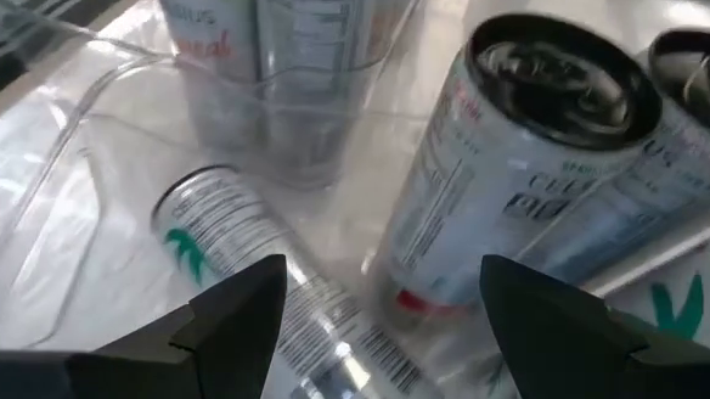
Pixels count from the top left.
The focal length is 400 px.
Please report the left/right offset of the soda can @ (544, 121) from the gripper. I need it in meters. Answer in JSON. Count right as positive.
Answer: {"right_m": 0.038}
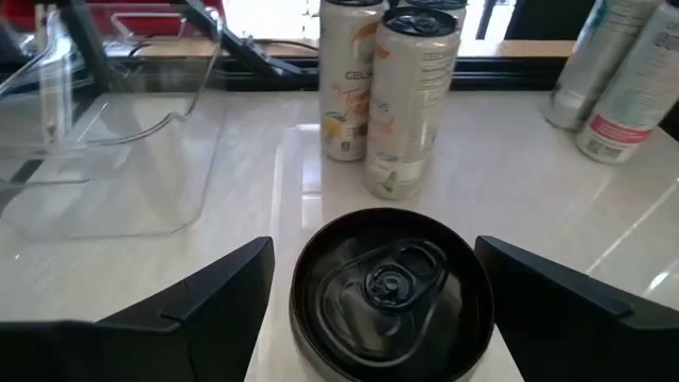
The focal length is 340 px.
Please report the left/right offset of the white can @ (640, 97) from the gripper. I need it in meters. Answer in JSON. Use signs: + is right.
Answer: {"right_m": 0.271}
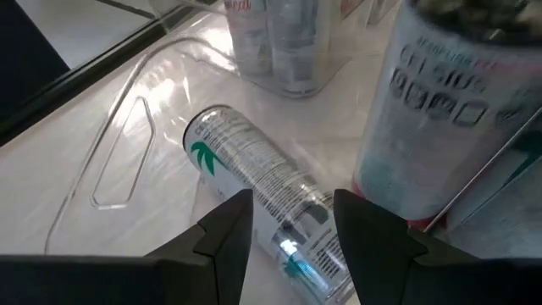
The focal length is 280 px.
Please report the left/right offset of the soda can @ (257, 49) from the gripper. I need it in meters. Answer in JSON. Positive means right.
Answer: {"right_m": -0.028}
